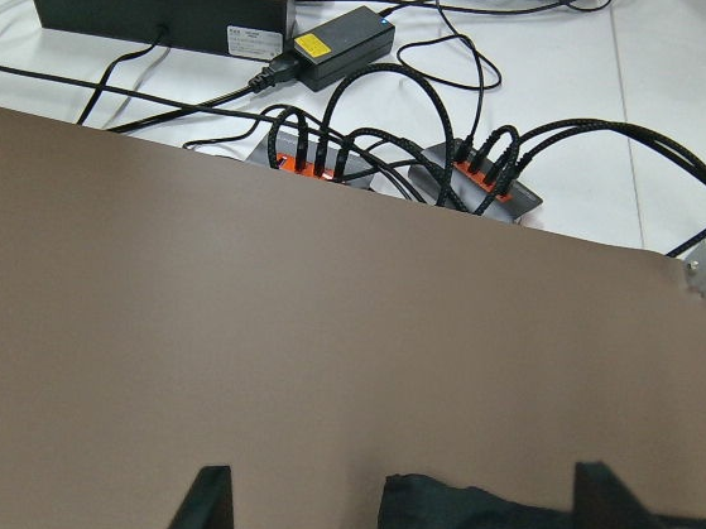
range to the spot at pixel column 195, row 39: 523 mm.
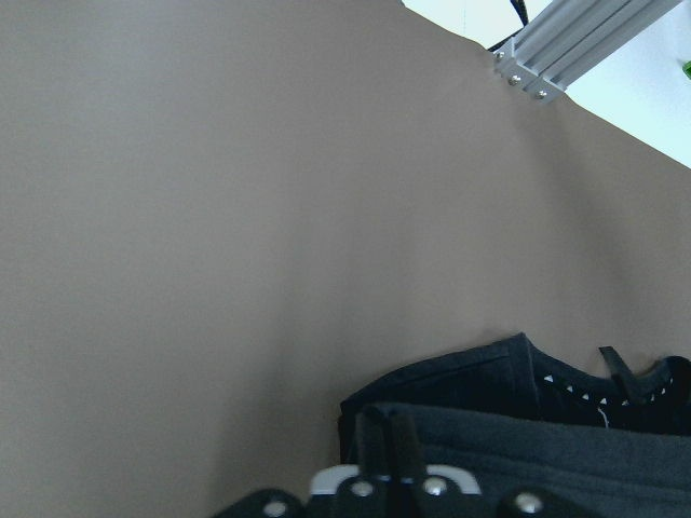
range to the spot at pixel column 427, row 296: 350 mm.
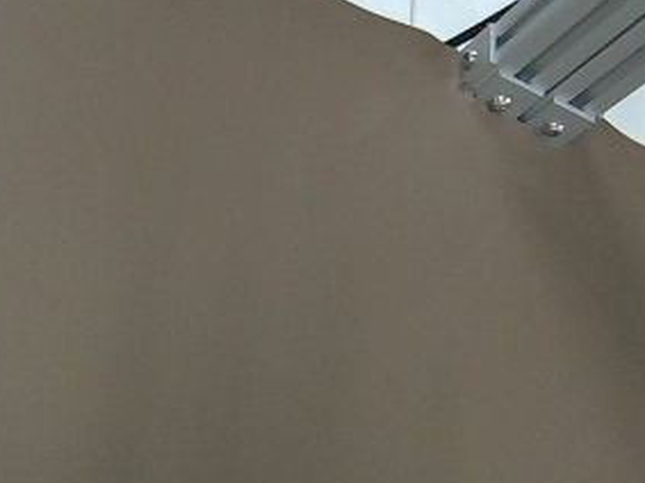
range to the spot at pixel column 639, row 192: 570 mm.
